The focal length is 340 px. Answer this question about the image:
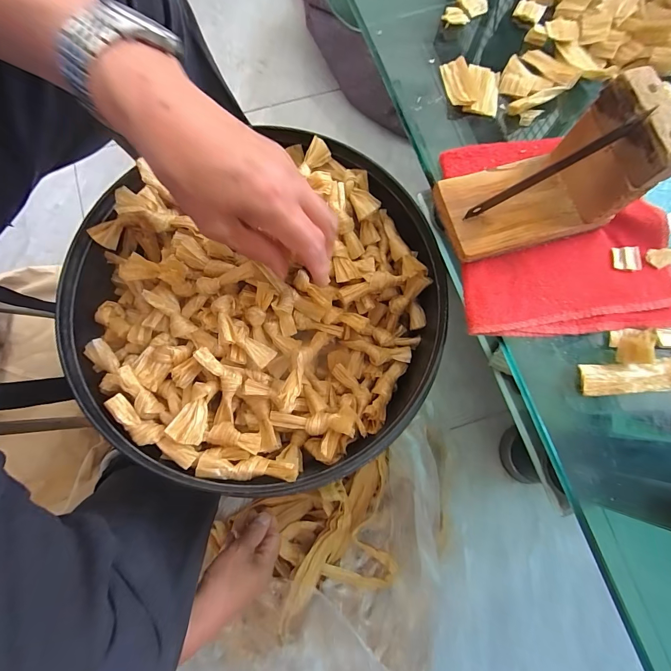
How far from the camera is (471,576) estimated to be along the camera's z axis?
0.565 meters

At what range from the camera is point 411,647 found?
504 millimetres

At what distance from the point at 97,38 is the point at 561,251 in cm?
31.3

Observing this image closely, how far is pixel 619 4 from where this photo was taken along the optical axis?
285mm

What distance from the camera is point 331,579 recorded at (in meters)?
0.523

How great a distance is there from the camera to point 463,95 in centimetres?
27.8

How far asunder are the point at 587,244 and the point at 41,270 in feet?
2.894

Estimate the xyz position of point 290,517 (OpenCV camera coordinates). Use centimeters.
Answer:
(-7.0, 28.8, 54.0)

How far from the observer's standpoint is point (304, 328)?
320mm

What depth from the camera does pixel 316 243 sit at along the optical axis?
23.5 cm

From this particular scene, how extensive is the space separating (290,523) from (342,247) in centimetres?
44.3

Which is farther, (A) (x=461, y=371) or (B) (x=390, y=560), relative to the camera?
(A) (x=461, y=371)

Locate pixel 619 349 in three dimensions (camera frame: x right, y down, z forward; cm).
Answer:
(19.6, 1.0, 23.5)

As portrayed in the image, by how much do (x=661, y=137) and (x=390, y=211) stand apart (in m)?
0.197

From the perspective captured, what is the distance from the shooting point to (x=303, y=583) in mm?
493

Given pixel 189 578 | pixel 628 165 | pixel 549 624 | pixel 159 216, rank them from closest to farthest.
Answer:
pixel 628 165
pixel 159 216
pixel 189 578
pixel 549 624

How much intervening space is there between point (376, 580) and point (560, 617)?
323 millimetres

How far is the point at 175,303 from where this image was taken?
0.297m

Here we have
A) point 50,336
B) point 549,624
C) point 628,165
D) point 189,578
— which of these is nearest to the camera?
point 628,165

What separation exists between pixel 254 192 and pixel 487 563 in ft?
2.183

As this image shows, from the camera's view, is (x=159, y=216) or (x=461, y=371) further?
(x=461, y=371)

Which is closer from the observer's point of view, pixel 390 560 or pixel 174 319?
pixel 174 319

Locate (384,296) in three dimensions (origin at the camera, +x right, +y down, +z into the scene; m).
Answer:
(0.049, -0.039, 0.342)
